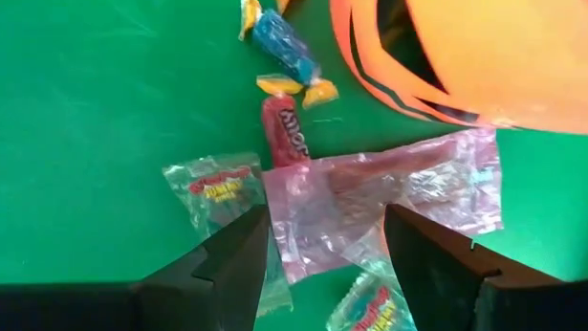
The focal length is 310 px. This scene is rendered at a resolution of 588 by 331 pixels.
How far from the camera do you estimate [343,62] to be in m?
0.144

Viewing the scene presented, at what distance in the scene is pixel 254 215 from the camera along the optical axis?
0.307 feet

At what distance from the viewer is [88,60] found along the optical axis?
136 mm

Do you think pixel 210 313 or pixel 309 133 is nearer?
pixel 210 313

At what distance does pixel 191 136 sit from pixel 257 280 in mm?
79

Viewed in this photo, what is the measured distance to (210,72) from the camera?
140 millimetres

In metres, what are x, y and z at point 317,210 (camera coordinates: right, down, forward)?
(0.010, 0.019, 0.131)

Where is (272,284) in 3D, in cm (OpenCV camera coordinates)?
(-1.0, 5.5, 14.5)

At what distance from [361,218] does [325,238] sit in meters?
0.018

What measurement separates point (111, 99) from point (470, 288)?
149mm

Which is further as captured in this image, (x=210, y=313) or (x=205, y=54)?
(x=205, y=54)

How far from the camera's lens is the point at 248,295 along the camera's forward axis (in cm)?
7.9

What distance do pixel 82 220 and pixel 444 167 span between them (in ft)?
0.540

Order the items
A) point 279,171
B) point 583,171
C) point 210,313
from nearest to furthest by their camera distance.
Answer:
1. point 210,313
2. point 279,171
3. point 583,171

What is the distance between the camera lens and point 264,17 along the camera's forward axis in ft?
0.438

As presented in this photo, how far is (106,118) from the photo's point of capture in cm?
13.8

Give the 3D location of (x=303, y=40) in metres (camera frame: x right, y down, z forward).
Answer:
(0.004, -0.057, 0.140)

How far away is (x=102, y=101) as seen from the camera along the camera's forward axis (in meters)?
0.138

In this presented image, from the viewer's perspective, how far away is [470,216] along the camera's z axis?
0.144 meters

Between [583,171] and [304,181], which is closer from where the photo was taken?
[304,181]

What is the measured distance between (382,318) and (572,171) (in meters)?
0.123

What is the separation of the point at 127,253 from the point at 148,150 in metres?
0.047

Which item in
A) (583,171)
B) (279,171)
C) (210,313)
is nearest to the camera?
(210,313)
